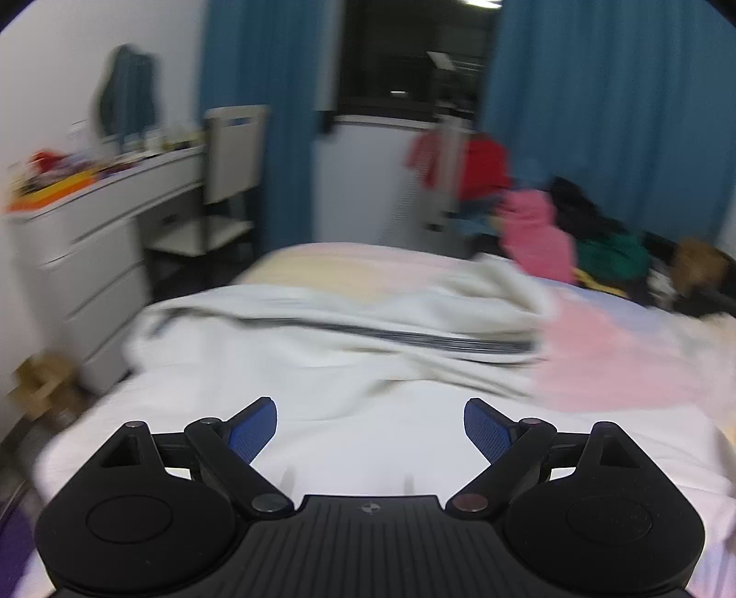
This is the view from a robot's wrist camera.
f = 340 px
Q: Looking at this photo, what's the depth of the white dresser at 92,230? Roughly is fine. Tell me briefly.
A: Looks like 0.79m.
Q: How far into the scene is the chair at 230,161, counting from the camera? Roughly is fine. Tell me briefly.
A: Maybe 1.13m.
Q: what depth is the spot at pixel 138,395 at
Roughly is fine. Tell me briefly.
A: Somewhere near 0.32m.
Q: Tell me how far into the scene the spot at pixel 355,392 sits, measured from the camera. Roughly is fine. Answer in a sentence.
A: It's 0.36m away.
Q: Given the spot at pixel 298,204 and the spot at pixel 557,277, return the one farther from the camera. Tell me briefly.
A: Looks like the spot at pixel 298,204.
